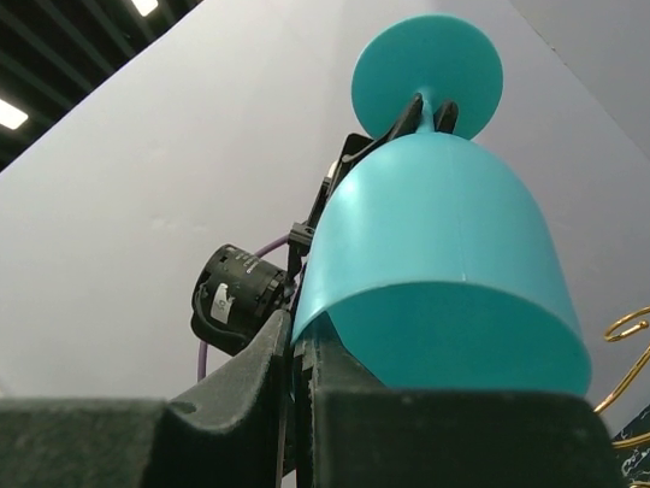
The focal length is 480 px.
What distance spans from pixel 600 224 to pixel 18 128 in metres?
2.391

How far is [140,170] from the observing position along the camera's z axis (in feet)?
2.426

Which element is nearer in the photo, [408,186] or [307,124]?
[408,186]

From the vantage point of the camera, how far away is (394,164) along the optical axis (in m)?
0.157

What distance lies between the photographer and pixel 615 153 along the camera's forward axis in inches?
29.93

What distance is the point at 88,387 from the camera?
2.385 feet

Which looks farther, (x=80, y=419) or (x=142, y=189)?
(x=142, y=189)

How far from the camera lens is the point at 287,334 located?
129mm

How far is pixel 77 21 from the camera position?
2088 millimetres

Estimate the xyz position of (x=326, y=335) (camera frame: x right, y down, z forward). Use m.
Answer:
(0.000, 0.022, 0.114)

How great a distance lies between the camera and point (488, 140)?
2.481 feet

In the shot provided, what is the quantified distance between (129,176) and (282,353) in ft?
2.309

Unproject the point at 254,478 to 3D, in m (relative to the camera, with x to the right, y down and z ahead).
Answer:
(-0.010, 0.034, 0.068)

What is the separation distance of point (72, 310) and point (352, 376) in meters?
0.761

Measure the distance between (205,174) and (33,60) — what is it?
180.4 cm

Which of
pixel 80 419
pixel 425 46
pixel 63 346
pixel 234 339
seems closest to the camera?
pixel 80 419

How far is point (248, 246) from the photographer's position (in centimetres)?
73.9

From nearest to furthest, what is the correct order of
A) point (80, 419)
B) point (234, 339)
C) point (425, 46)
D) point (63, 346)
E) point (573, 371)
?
point (80, 419) < point (573, 371) < point (425, 46) < point (234, 339) < point (63, 346)

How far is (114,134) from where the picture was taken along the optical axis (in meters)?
0.740

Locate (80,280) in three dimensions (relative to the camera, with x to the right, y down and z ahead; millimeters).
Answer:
(-383, 57, 733)

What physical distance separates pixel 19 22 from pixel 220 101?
1.677m

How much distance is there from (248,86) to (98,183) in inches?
11.02

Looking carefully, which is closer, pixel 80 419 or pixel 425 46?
pixel 80 419
